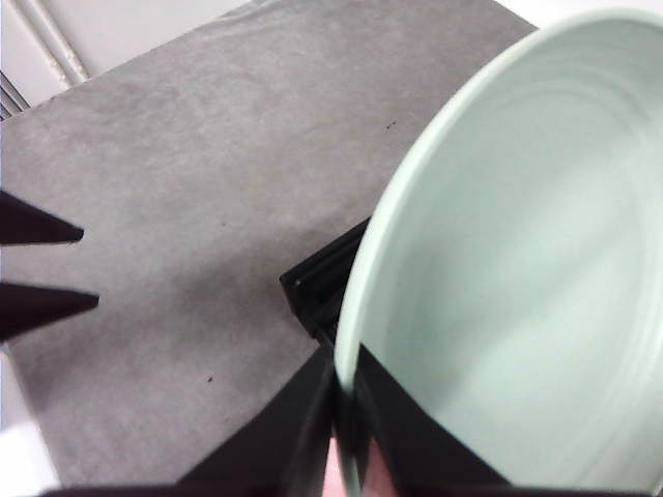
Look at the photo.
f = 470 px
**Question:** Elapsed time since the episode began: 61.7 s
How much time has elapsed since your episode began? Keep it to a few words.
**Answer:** 61.7 s

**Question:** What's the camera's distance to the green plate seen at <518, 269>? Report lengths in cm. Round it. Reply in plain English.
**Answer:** The depth of the green plate seen at <518, 269> is 18 centimeters.

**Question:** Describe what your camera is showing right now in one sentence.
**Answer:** A pale green plate seen at a steep angle fills the right side, with a black object partly behind it on a grey surface and dark pointed gripper tips at the left edge.

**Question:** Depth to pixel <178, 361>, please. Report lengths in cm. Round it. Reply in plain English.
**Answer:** The picture puts pixel <178, 361> at a depth of 47 centimeters.

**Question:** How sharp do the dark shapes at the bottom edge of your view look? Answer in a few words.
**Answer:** Blurry and out of focus

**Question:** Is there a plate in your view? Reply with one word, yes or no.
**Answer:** Yes

